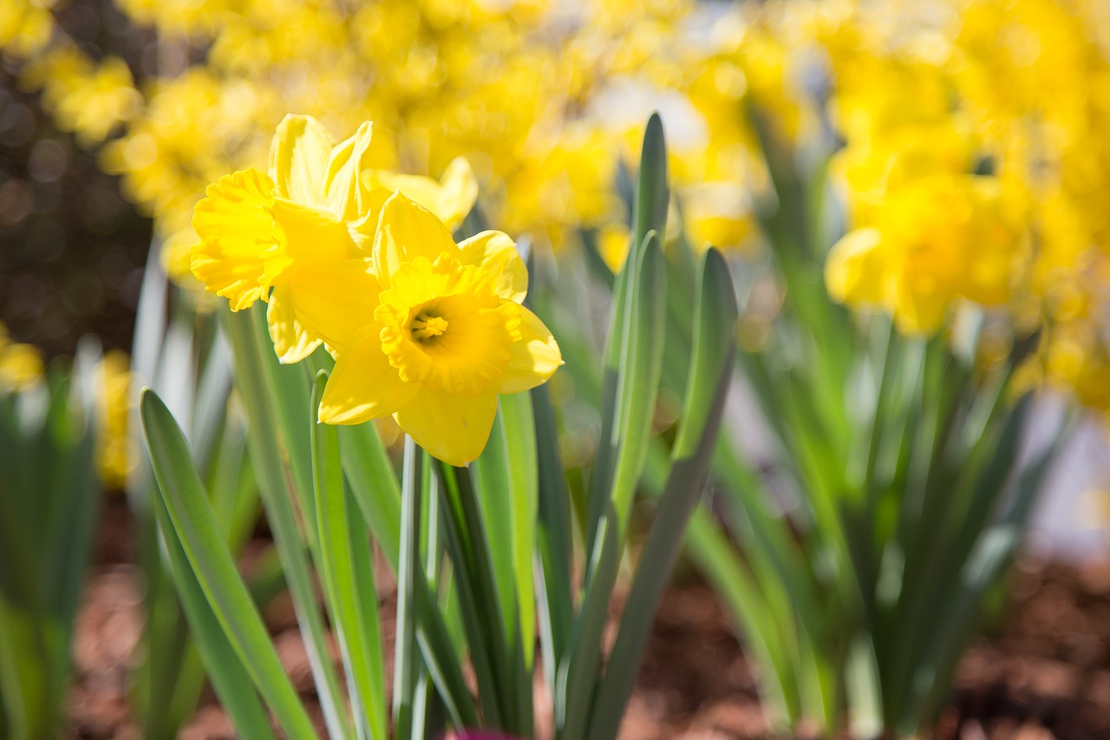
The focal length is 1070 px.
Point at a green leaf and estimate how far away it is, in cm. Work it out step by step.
Pixel: (218, 566)
Edges: (141, 400), (294, 733)
Size in the image = sqrt((294 - 141)**2 + (733 - 400)**2) = 366 px
True size ~ 14.3 cm
Distance = focal length * true size / size in the image = 1070 * 14.3 / 366 = 41.8 cm
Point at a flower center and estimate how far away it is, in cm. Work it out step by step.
Pixel: (432, 321)
Edges: (391, 277), (503, 373)
Size in the image = sqrt((503 - 391)**2 + (373 - 277)**2) = 148 px
True size ~ 4.9 cm
Distance = focal length * true size / size in the image = 1070 * 4.9 / 148 = 35.4 cm
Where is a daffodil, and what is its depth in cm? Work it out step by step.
Pixel: (301, 226)
Edges: (208, 287), (463, 165)
Size in the image = sqrt((463 - 208)**2 + (287 - 165)**2) = 283 px
True size ~ 9.8 cm
Distance = focal length * true size / size in the image = 1070 * 9.8 / 283 = 37.1 cm
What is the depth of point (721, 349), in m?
0.449
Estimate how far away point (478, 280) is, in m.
0.358
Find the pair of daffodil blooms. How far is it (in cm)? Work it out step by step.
Pixel: (376, 285)
Edges: (237, 173), (513, 392)
Size in the image = sqrt((513 - 237)**2 + (392 - 173)**2) = 352 px
True size ~ 12.0 cm
Distance = focal length * true size / size in the image = 1070 * 12.0 / 352 = 36.5 cm
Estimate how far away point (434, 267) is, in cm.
34.9
